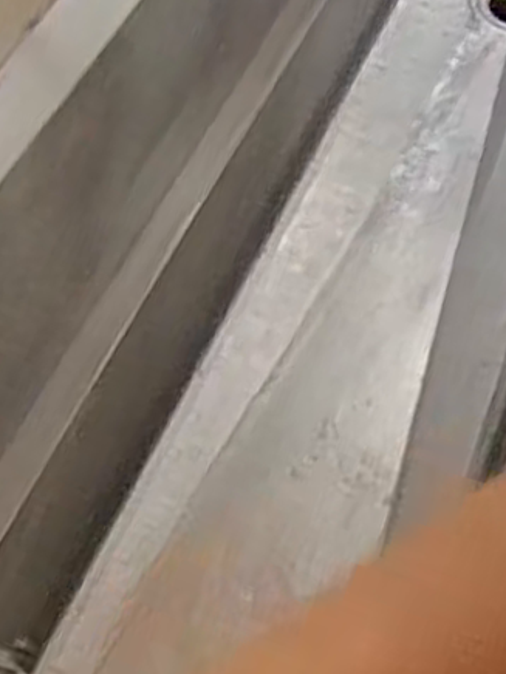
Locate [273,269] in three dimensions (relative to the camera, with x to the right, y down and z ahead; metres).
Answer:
(0.020, -0.070, 1.081)

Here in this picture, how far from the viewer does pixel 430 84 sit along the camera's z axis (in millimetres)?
1298

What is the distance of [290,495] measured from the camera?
38.03 inches

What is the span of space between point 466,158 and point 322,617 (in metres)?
0.92

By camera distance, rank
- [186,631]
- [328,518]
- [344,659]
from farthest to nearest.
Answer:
1. [328,518]
2. [186,631]
3. [344,659]

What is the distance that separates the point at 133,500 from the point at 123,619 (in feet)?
0.36

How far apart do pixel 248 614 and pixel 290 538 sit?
0.270ft

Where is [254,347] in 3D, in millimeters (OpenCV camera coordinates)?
(1, 10, 1042)

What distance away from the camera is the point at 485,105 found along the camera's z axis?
51.33 inches

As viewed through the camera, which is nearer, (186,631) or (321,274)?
(186,631)

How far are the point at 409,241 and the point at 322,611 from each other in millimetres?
797

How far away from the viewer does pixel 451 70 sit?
1.31 m

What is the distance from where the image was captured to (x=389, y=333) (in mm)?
1087

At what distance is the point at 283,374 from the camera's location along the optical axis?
40.74 inches

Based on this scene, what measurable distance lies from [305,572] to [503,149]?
1.818ft

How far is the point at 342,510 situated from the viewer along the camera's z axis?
969 millimetres

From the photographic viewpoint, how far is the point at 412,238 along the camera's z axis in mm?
1143

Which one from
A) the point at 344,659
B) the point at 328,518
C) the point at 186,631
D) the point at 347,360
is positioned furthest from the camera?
the point at 347,360

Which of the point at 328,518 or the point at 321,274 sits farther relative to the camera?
the point at 321,274

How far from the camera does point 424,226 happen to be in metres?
1.16

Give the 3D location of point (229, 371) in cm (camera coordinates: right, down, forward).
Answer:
(-2.4, 3.4, 103.1)

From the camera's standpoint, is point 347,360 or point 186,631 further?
point 347,360

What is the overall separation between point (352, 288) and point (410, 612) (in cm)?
72.9
